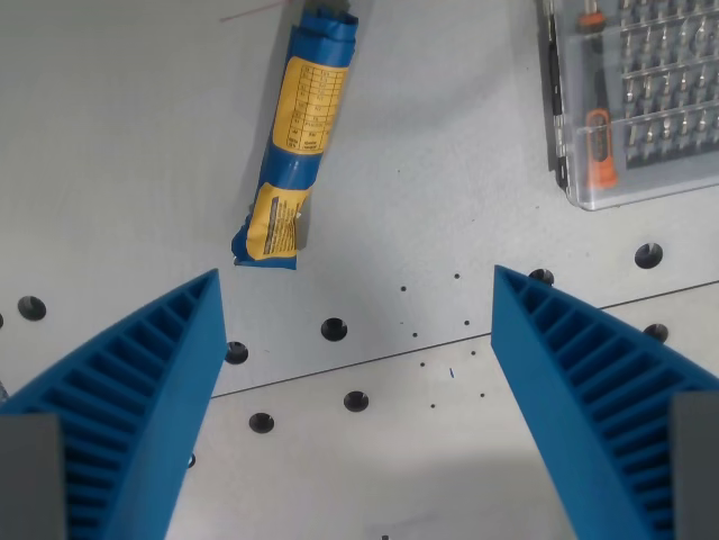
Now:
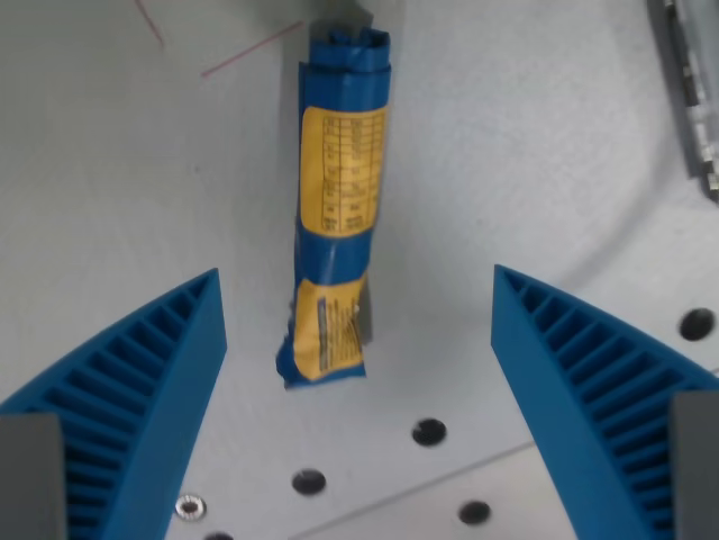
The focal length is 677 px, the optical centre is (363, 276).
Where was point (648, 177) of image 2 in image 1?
[522, 163]
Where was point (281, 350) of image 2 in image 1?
[237, 235]
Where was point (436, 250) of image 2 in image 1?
[365, 186]
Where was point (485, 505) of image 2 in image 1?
[366, 397]
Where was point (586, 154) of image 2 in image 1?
[482, 137]
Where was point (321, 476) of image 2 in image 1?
[246, 351]
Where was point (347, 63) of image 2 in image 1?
[326, 31]
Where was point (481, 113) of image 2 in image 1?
[413, 90]
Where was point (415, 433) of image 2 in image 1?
[323, 330]
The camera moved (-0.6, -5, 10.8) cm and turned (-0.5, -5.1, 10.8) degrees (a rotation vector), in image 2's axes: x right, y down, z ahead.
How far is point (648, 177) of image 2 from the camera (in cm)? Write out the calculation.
In image 1: (522, 163)
Lens distortion: small
Without the rotation = (522, 163) rotated by (0.5, 5.1, -10.8) degrees = (562, 120)
Parallax in x = 562 - 648 = -86 px
Pixels from centre = 562 - 363 = 199 px
Depth = (focal length * move right - pixels from centre * move ahead) / parallax = (677 * (-0.6) - 199 * 10.8) / (-86) = (-406.2 - 2149.2) / (-86) = -2555.4 / (-86) = 29.7 cm
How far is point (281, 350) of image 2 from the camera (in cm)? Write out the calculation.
In image 1: (237, 235)
Lens distortion: small
Without the rotation = (237, 235) rotated by (0.5, 5.1, -10.8) degrees = (292, 248)
Parallax in y = 248 - 350 = -102 px
Pixels from centre = 248 - 276 = -28 px
Depth = (focal length * move down - pixels from centre * move ahead) / parallax = (677 * (-5) - (-28) * 10.8) / (-102) = (-3385 - (-302.4)) / (-102) = -3082.6 / (-102) = 30.2 cm
